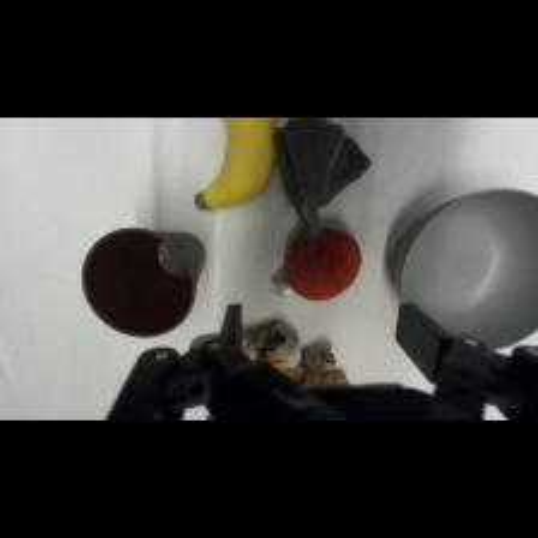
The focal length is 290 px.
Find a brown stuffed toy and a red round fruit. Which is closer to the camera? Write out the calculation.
Brown stuffed toy: pixel (275, 347), depth ≈ 33.8 cm
Red round fruit: pixel (323, 270), depth ≈ 29.5 cm
Depths: 29.5 < 33.8
Closer to the camera: red round fruit
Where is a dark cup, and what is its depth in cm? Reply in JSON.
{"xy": [140, 282], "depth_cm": 31.1}
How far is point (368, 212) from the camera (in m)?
0.34
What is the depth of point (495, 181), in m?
0.34
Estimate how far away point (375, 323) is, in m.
0.38
